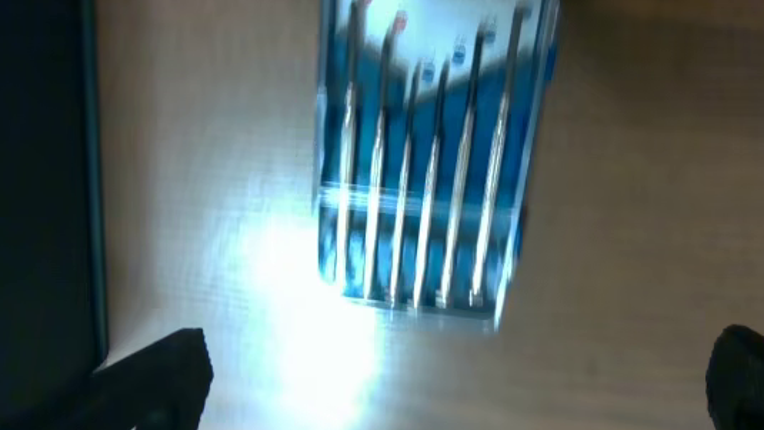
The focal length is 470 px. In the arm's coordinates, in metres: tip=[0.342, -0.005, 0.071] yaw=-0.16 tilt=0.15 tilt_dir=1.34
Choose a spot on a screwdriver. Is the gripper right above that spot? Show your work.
Screwdriver: pixel (490, 197)
Going straight down, the gripper lands at: (425, 236)
Offset right in the picture ≈ 0.023 m
Offset up in the picture ≈ 0.014 m
Picture right, in the arm's axes = (cos(yaw), sin(yaw)) = (cos(-0.16), sin(-0.16)) = (0.987, -0.159)
Picture up, in the arm's axes = (-sin(yaw), cos(yaw)) = (0.159, 0.987)
Move = offset right * picture right + offset up * picture up = 0.023 * (0.987, -0.159) + 0.014 * (0.159, 0.987) = (0.025, 0.010) m
Target = tip + move = (0.342, -0.005) + (0.025, 0.010) = (0.367, 0.005) m
Distance to move = sqrt(0.025^2 + 0.010^2) = 0.027 m
Lined up (within 0.02 m)? 0.027 >= 0.02, so no
